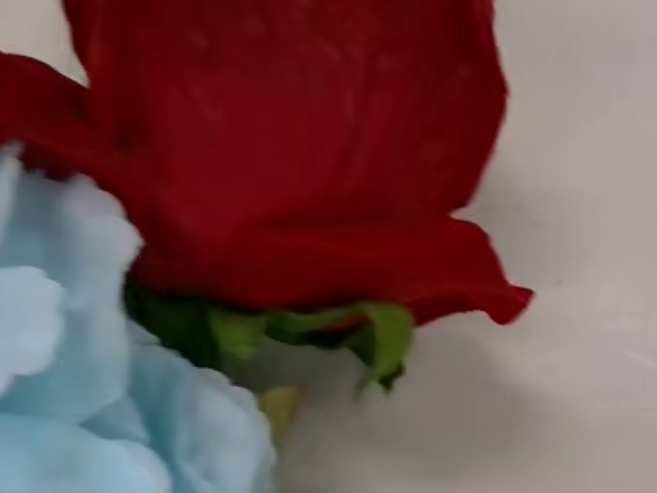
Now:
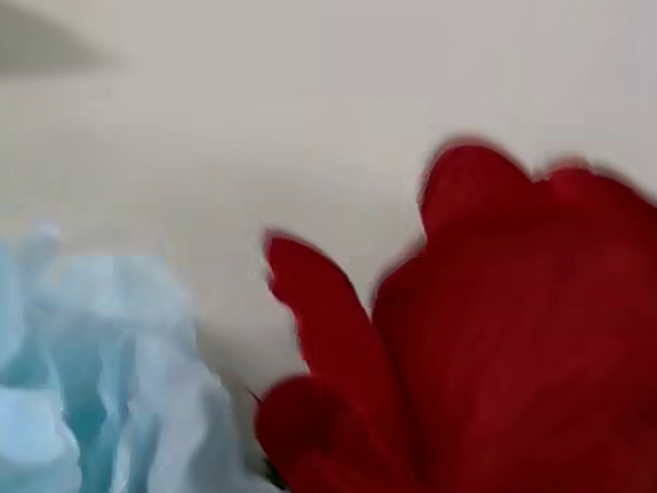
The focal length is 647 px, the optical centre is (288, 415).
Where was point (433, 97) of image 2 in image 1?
out of view
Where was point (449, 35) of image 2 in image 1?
out of view
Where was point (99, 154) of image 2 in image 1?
out of view
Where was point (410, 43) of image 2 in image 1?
out of view
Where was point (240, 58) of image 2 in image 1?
out of view
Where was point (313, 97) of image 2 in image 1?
out of view
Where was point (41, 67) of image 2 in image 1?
out of view
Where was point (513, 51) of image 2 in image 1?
out of view
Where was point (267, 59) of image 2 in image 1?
out of view
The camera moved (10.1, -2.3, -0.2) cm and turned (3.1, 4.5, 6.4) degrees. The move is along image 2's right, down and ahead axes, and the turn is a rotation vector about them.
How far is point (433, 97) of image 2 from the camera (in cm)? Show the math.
Same point in image 1: out of view, so can't triangulate
Estimated depth ≈ 14.2 cm
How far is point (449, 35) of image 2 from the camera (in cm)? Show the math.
Same point in image 1: out of view, so can't triangulate
Estimated depth ≈ 14.5 cm
